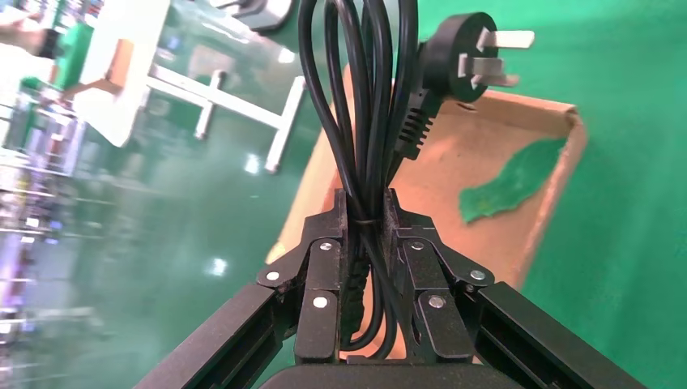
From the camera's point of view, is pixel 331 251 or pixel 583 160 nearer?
pixel 331 251

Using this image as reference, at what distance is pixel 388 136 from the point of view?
0.148 metres

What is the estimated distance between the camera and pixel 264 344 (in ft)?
0.324

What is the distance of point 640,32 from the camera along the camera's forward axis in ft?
0.807

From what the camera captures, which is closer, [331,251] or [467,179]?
[331,251]

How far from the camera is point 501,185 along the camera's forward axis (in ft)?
0.958

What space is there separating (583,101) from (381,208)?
0.208m

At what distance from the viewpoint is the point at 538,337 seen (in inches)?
3.31

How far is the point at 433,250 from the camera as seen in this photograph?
12.0 cm

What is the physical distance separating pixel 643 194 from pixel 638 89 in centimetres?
7.3

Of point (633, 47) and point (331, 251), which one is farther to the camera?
point (633, 47)

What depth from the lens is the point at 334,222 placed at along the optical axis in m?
0.137

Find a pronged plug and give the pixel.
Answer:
(462, 57)

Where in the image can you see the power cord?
[356,97]

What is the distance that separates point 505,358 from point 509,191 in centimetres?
21.8

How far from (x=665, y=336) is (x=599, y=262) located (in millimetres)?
53

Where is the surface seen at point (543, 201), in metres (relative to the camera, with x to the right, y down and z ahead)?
(0.142, 0.002, 0.250)

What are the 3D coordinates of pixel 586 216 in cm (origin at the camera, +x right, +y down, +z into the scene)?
(17.4, 1.3, 25.1)

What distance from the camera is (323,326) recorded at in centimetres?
8.6

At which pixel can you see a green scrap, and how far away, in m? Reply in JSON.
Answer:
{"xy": [509, 183], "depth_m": 0.287}
